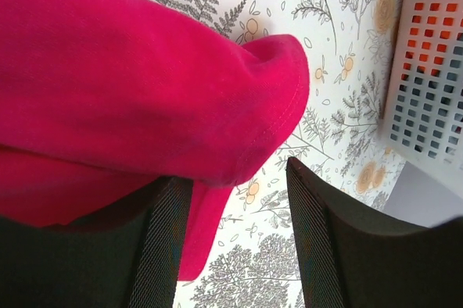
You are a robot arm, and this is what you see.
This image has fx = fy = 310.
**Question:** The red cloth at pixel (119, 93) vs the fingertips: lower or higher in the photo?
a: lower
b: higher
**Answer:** b

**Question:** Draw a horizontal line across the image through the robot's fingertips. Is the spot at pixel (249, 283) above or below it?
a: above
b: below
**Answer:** b

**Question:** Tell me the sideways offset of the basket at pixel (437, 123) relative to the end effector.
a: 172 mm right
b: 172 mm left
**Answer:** a

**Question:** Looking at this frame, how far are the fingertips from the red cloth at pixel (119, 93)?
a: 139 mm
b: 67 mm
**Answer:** b

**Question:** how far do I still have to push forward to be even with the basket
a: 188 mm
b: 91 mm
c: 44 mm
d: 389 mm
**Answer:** b

